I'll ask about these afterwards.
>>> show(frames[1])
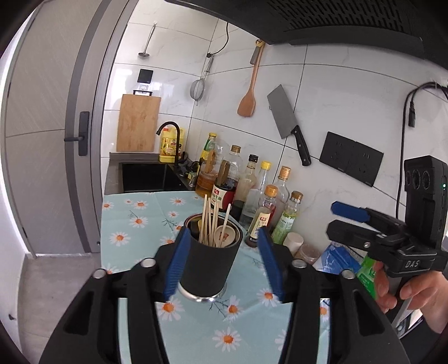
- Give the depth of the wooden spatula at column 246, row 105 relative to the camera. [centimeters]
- 64.9 centimetres.
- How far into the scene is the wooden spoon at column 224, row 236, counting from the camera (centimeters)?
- 33.6 centimetres.
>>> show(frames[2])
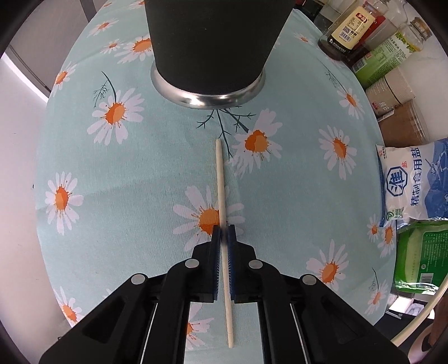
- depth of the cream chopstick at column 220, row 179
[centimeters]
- 13.4 centimetres.
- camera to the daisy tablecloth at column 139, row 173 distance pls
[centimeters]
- 12.6 centimetres.
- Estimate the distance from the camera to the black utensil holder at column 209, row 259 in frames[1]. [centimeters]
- 26.2 centimetres.
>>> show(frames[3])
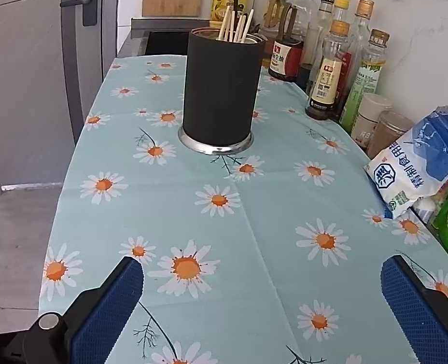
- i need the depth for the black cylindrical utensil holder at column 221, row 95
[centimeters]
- 38.6 centimetres.
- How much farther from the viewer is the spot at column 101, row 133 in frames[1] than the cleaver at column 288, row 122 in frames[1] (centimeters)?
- 33.7 centimetres.
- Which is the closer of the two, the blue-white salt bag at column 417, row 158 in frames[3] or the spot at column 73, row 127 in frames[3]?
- The blue-white salt bag at column 417, row 158 in frames[3].
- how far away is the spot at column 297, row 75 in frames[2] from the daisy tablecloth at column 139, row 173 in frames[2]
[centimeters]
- 20.2 centimetres.
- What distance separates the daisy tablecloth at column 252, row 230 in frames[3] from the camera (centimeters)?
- 32.4 centimetres.
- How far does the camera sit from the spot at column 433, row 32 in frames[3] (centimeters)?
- 34.9 centimetres.
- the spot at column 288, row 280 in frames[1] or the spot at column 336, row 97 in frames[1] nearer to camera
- The spot at column 288, row 280 in frames[1].
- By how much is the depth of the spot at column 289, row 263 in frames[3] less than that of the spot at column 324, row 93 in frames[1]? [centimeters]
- 9.8 centimetres.
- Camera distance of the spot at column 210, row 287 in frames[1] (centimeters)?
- 29.9 centimetres.
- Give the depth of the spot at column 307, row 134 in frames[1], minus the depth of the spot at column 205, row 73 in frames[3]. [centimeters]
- 8.5 centimetres.
